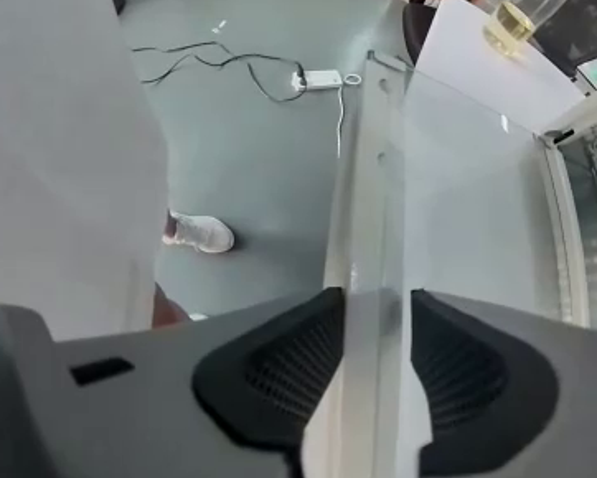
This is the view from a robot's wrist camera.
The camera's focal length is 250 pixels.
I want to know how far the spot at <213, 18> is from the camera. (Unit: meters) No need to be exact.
about 0.96 meters
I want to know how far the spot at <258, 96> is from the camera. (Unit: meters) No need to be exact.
about 0.93 meters
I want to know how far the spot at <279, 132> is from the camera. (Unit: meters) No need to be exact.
about 0.92 meters
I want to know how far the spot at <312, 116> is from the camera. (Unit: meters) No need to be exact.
about 0.94 meters
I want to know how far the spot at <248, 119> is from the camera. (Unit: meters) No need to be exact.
about 0.92 meters
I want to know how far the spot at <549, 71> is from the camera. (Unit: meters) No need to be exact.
about 0.21 meters
